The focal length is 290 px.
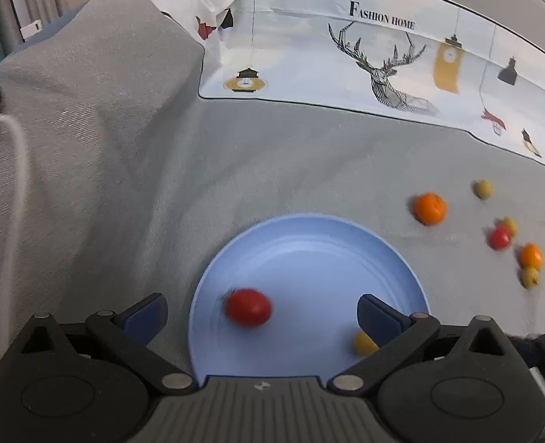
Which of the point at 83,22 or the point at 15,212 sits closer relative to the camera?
the point at 15,212

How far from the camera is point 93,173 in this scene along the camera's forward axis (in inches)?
6.03

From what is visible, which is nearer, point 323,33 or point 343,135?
point 343,135

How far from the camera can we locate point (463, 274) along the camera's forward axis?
0.269 meters

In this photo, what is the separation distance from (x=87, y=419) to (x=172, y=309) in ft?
0.630

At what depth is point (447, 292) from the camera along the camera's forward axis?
257 mm

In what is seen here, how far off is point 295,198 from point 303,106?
16.7 cm

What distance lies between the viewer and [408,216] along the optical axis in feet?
0.996

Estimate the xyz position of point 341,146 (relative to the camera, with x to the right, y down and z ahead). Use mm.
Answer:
(86, -93, 349)

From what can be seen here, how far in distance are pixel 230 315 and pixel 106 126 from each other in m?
0.164

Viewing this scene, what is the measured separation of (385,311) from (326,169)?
23.4 centimetres

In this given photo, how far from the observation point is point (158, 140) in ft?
0.824

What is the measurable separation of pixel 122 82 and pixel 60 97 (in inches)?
2.32

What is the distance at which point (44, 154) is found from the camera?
0.402 ft

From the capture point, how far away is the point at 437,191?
32.9 cm

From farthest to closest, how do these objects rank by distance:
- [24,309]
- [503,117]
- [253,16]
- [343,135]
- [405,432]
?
[503,117] > [253,16] > [343,135] > [24,309] > [405,432]

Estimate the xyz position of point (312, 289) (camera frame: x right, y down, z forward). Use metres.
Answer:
(0.034, 0.057, 0.240)

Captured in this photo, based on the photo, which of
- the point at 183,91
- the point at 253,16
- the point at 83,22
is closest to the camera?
the point at 83,22

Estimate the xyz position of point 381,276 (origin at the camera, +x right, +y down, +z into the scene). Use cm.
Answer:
(9.9, 5.0, 24.7)

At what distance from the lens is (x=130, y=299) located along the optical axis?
21.7cm

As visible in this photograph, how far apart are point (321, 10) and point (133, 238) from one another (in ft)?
1.509

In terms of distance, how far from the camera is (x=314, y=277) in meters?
0.245

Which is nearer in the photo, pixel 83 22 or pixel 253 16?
pixel 83 22
